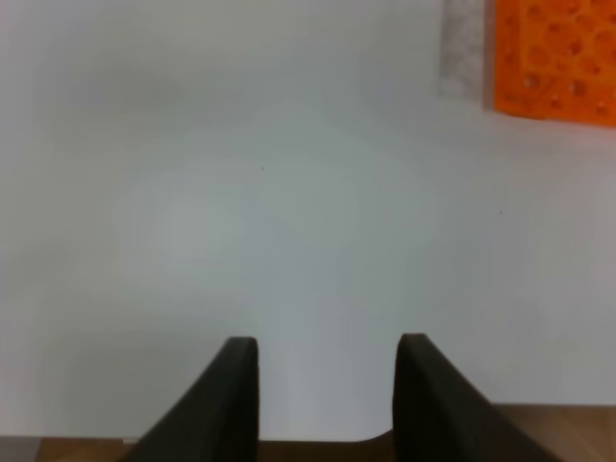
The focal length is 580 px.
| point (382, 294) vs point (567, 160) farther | Point (567, 160) |
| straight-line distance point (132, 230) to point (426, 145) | 22.4 cm |
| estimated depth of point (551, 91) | 44.4 cm |
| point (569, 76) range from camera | 42.9 cm |
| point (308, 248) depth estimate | 40.2 cm |
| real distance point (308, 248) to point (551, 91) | 22.1 cm |
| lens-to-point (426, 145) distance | 44.5 cm |
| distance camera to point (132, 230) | 38.9 cm |
